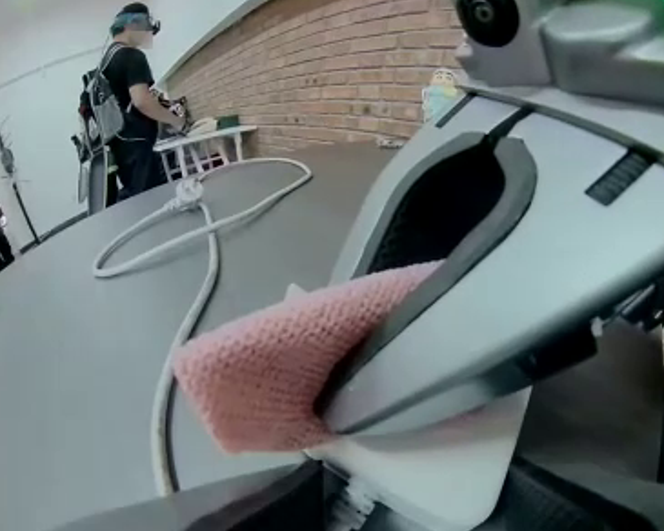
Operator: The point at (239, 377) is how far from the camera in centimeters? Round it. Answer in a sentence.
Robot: Its depth is about 7 centimetres.
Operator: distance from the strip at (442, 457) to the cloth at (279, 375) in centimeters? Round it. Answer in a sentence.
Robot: It's about 6 centimetres.
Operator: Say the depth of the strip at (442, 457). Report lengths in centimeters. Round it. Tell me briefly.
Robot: Roughly 7 centimetres.
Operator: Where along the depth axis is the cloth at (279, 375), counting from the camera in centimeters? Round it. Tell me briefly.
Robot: Around 8 centimetres.
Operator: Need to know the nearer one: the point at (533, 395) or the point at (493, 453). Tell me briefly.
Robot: The point at (493, 453), it seems.
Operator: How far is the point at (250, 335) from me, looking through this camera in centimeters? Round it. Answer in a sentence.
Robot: It's roughly 7 centimetres from the lens.
